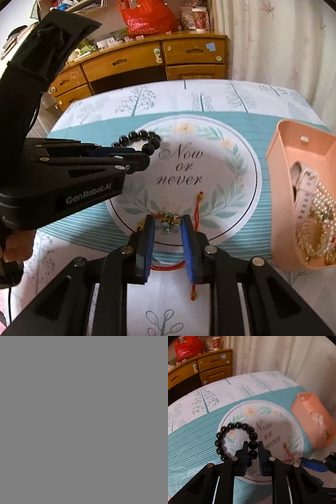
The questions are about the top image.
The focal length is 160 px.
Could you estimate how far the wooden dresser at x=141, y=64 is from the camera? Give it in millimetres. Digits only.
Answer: 747
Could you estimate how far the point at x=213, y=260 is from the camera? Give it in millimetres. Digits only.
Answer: 65
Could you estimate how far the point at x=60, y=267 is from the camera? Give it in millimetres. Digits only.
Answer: 135
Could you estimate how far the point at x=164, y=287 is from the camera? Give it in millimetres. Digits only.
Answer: 118
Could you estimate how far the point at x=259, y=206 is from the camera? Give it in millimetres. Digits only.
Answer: 151
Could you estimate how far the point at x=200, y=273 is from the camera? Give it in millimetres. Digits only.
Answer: 60
